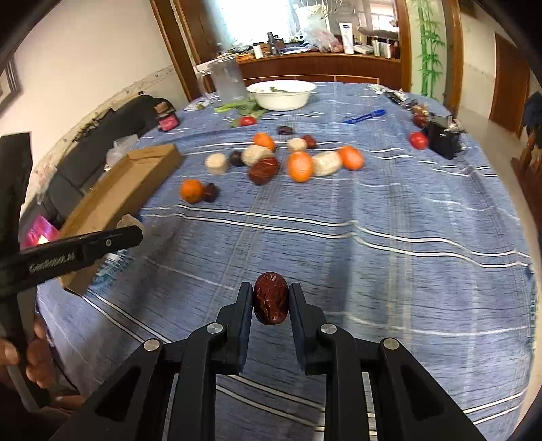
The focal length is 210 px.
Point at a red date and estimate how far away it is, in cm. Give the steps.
Position in the image: (270, 298)
Endpoints: (271, 271), (271, 325)
Size in the image = 325 - 271 = 54 px
Actual size: about 3.1 cm
Distance = focal length * actual size / size in the image = 210 * 3.1 / 54 = 12.1 cm
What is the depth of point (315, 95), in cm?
43.5
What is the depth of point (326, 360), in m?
0.065
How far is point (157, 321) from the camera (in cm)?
17.0
